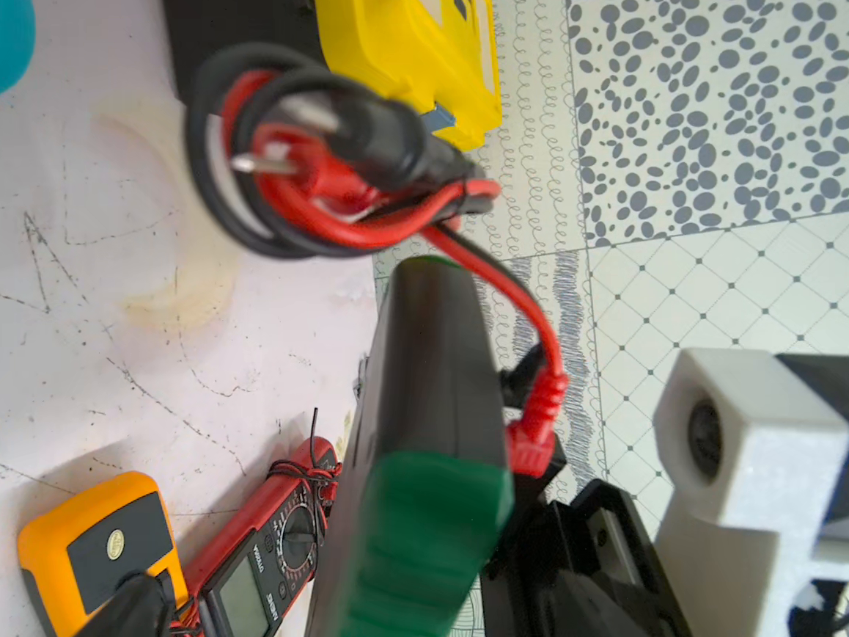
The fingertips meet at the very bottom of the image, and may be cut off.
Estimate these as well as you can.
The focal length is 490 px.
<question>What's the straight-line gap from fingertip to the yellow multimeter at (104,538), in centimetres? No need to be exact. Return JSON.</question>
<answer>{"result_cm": 21}</answer>
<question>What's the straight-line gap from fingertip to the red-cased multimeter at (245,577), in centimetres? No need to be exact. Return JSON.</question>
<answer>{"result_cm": 28}</answer>
